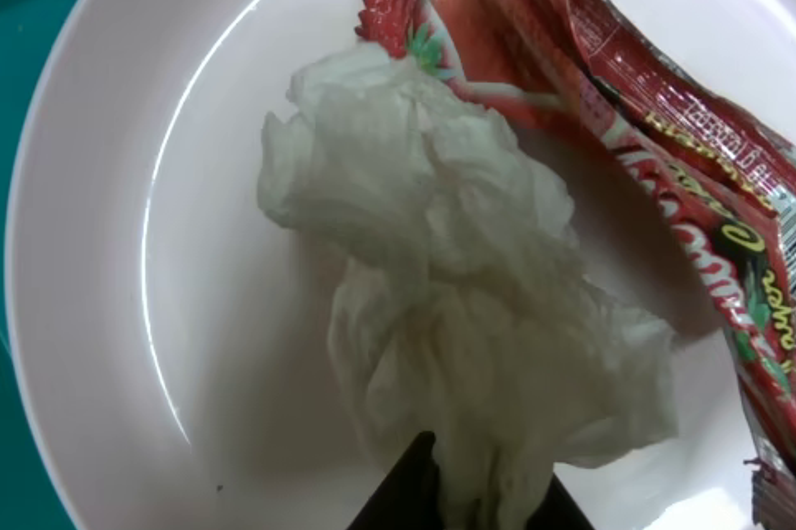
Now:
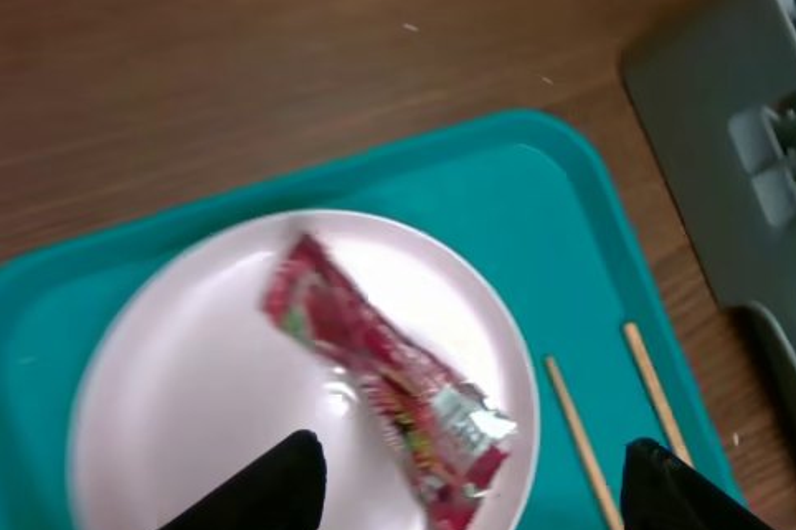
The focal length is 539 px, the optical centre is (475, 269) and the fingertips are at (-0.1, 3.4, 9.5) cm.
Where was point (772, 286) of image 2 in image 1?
out of view
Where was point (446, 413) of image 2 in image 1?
[785, 248]
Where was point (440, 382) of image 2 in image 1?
[762, 181]
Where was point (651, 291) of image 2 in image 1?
out of view
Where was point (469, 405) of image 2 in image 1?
out of view
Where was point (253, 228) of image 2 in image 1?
out of view
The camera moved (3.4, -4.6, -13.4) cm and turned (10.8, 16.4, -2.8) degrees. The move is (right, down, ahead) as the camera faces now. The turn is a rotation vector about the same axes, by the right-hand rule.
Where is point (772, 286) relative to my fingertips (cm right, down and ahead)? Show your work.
Same point in image 1: out of view, so can't triangulate
Depth by eye ≈ 28.5 cm
Right of the camera = (x - centre x) × depth / focal length = (772 - 475) × 28.5 / 539 = 15.7 cm
Down from the camera = (y - centre y) × depth / focal length = (286 - 269) × 28.5 / 539 = 0.9 cm
From the fingertips = (right, down, depth) - fingertips = (15.7, 0.9, 28.5) - (-0.1, 3.4, 9.5) = (15.8, -2.5, 19.0) cm
Between the fingers? no
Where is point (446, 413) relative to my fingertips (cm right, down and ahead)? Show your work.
Same point in image 1: (785, 248)
Lens distortion: small
Without the rotation = (785, 248) rotated by (-10.8, -16.4, 2.8) degrees = (605, 358)
Parallax in x = 605 - 446 = 159 px
Pixels from centre = 605 - 475 = 130 px
Depth = (focal length × move right - pixels from centre × move ahead) / parallax = (539 × 3.4 - 130 × (-13.4)) / 159 = (1832.6 - (-1742)) / 159 = 3574.6 / 159 = 22.5 cm
Right of the camera = (x - centre x) × depth / focal length = (446 - 475) × 22.5 / 539 = -1.2 cm
Down from the camera = (y - centre y) × depth / focal length = (413 - 269) × 22.5 / 539 = 6.0 cm
From the fingertips = (right, down, depth) - fingertips = (-1.2, 6.0, 22.5) - (-0.1, 3.4, 9.5) = (-1.1, 2.6, 13.0) cm
Between the fingers? no
